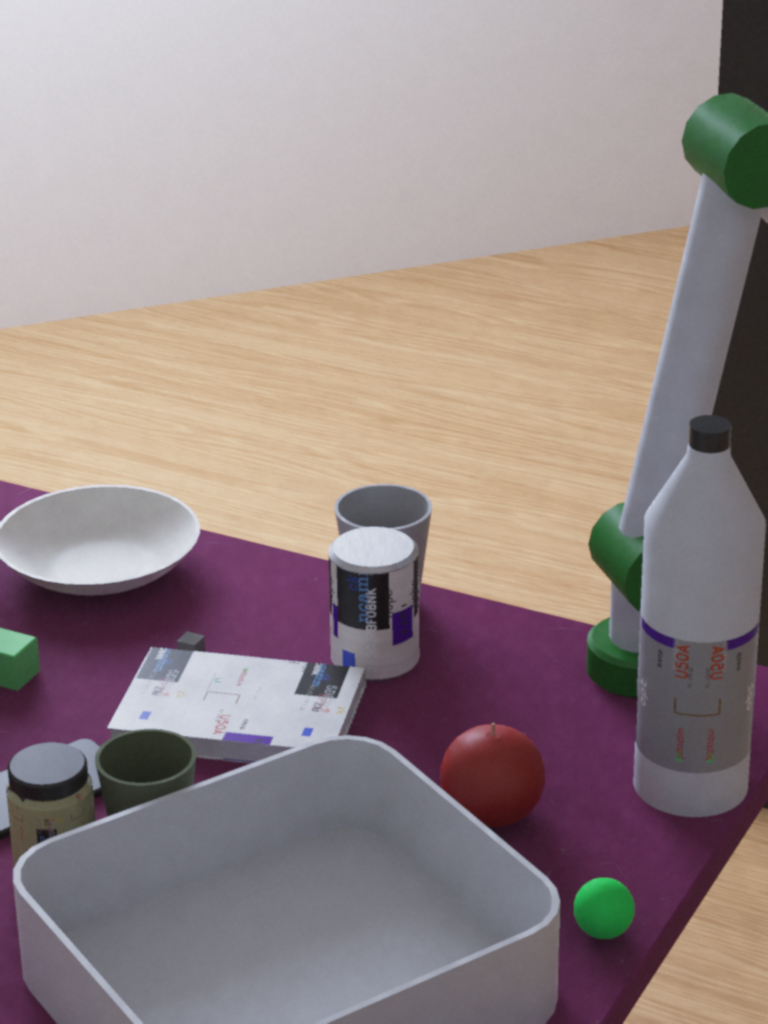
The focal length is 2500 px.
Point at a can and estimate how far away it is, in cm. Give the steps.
Pixel: (374, 602)
Endpoints: (373, 527), (373, 681)
Apparent size = 681 - 527 = 154 px
Physical size ~ 12.7 cm
Depth = focal length * physical size / apparent size = 2500 * 12.7 / 154 = 206.2 cm
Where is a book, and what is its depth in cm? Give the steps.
Pixel: (239, 702)
Endpoints: (124, 697), (352, 719)
Apparent size = sqrt((352 - 124)**2 + (719 - 697)**2) = 229 px
Physical size ~ 18.5 cm
Depth = focal length * physical size / apparent size = 2500 * 18.5 / 229 = 202.0 cm
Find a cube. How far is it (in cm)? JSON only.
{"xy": [191, 642], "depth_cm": 210.1}
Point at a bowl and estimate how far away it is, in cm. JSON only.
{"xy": [97, 538], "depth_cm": 228.7}
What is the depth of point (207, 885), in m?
1.83
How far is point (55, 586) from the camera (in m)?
2.16
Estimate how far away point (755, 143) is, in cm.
184.5
